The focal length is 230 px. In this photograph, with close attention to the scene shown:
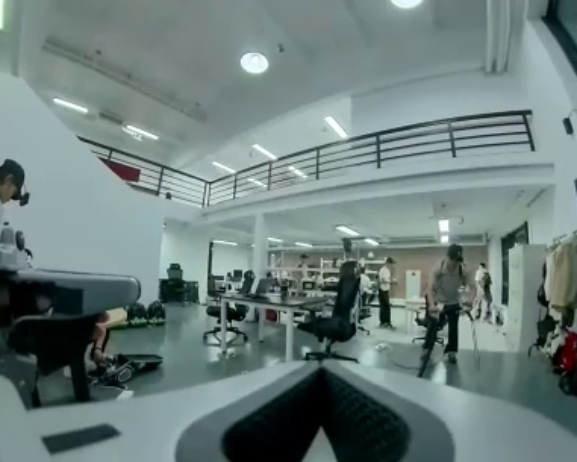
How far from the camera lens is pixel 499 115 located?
105.43 inches

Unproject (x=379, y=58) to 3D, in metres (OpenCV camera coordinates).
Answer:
(1.740, -3.588, 3.880)

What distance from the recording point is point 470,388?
4.932 feet

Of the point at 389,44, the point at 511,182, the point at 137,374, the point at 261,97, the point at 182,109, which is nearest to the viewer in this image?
the point at 137,374

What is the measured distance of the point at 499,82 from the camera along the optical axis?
275.1 cm

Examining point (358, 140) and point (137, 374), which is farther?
point (358, 140)

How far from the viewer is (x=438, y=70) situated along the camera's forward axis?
342.6cm

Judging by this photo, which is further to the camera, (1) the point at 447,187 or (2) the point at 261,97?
(2) the point at 261,97

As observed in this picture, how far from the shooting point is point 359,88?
4.41 m

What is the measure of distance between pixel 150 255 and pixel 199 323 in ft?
5.45

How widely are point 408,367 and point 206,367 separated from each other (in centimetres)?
237.2

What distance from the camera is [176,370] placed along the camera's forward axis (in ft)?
7.01

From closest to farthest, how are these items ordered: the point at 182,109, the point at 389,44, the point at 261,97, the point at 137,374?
the point at 137,374, the point at 389,44, the point at 261,97, the point at 182,109

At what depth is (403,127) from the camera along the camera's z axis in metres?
3.70

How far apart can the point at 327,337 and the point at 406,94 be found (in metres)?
4.66

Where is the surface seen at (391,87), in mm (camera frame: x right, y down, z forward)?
(2089, -3111, 4155)

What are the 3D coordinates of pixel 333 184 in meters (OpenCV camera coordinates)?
(0.832, -0.882, 4.157)

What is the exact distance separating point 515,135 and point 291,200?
14.308 feet

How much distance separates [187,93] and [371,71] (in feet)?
16.98

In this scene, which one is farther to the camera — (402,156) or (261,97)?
(261,97)

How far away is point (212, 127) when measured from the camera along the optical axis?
23.621 ft

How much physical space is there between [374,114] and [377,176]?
1639mm

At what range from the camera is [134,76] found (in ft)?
17.91
